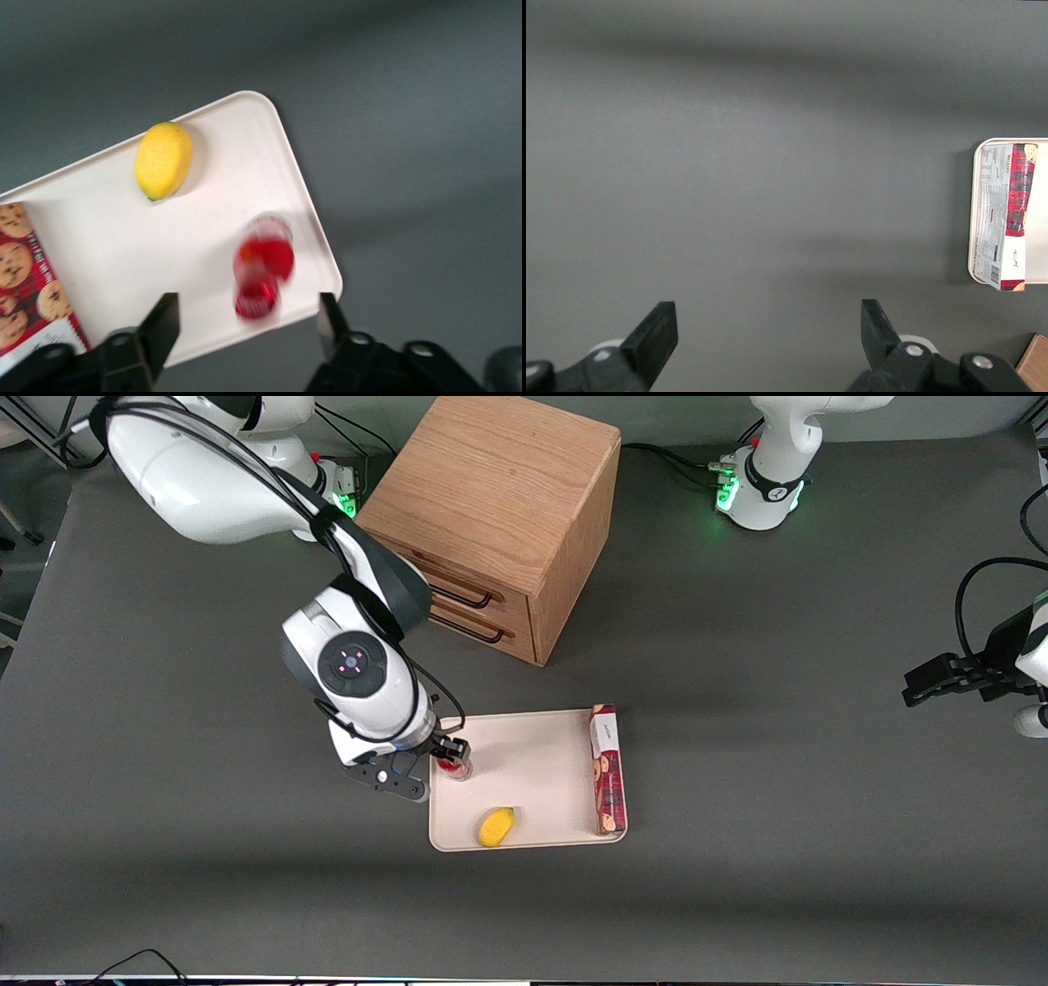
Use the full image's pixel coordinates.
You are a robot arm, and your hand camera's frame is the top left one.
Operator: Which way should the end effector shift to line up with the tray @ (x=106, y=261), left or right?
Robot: To center on the tray @ (x=106, y=261), the arm must translate left.
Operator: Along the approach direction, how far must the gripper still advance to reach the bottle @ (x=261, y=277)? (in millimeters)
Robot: The fingertips would come level with the bottle @ (x=261, y=277) after a forward move of 68 millimeters.
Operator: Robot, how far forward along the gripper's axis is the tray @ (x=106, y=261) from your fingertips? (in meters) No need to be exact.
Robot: The along-axis distance from the fingertips to the tray @ (x=106, y=261) works out to 0.21 meters.
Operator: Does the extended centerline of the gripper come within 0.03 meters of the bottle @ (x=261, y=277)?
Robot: Yes
